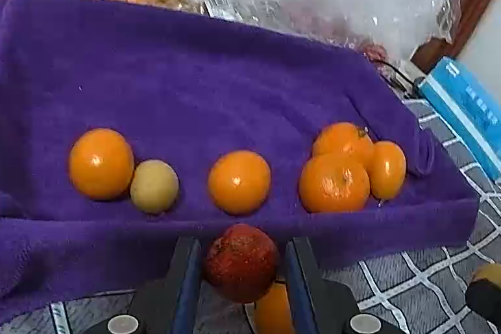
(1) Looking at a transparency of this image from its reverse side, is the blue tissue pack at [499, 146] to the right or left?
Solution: left
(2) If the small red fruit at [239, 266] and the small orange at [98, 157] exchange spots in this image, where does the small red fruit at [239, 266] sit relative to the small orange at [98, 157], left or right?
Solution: left
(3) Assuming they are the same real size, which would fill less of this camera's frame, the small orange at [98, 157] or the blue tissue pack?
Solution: the blue tissue pack
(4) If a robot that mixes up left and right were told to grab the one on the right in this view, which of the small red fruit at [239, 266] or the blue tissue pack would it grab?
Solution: the small red fruit
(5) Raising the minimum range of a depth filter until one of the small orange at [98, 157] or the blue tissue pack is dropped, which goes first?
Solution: the small orange
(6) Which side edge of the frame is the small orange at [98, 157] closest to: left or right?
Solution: left
